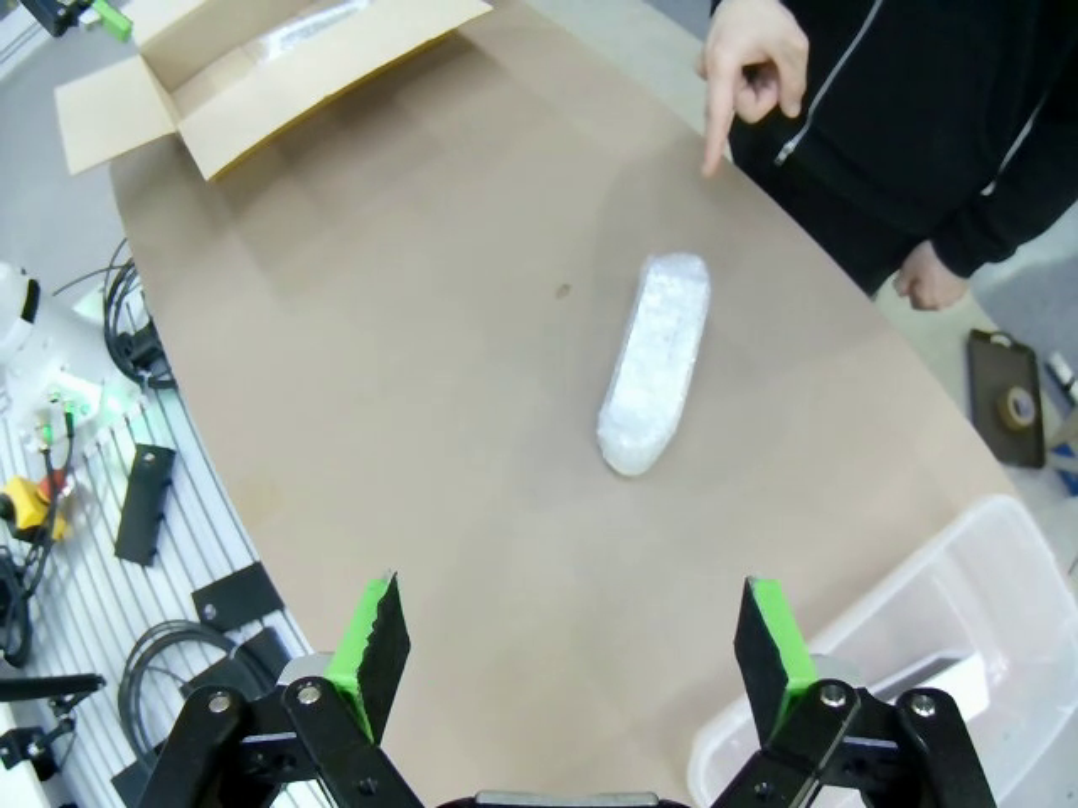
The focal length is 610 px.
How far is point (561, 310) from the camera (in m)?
0.538
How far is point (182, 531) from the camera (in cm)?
64.1
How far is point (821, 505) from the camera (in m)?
0.473
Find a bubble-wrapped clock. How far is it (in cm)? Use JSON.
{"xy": [654, 362], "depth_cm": 43.6}
